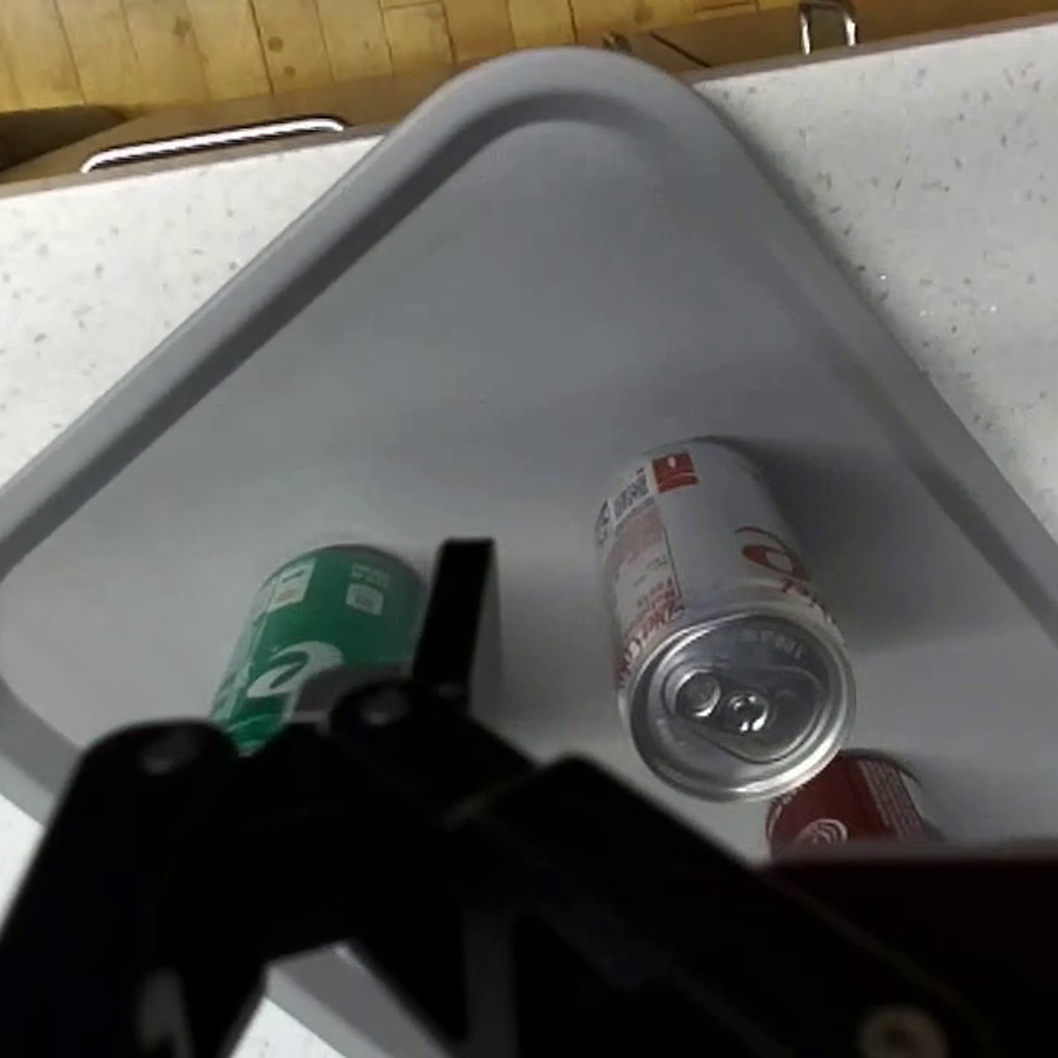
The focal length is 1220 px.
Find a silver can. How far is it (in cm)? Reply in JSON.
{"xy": [730, 646], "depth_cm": 28.2}
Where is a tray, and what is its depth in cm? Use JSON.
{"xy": [553, 301], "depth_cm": 35.5}
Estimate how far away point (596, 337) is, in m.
0.36
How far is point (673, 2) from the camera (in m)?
1.16
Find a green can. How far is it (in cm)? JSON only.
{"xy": [337, 604], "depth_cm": 34.3}
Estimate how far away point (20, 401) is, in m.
0.36
